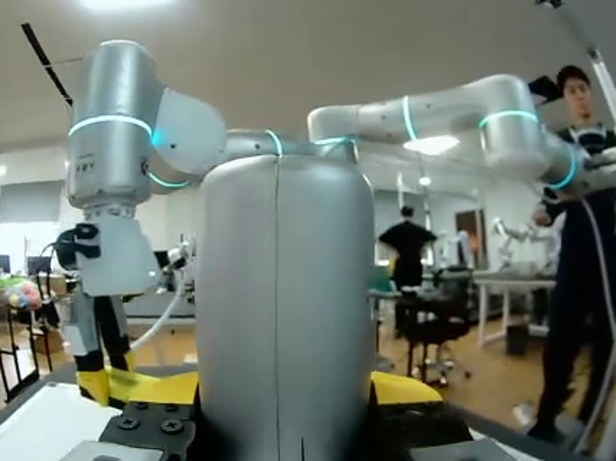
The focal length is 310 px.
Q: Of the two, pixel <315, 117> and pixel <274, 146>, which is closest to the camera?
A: pixel <274, 146>
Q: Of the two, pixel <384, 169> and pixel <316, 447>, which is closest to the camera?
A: pixel <316, 447>
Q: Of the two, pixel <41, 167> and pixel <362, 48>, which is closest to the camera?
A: pixel <362, 48>
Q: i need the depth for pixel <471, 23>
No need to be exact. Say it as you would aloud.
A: one hundred seventy centimetres
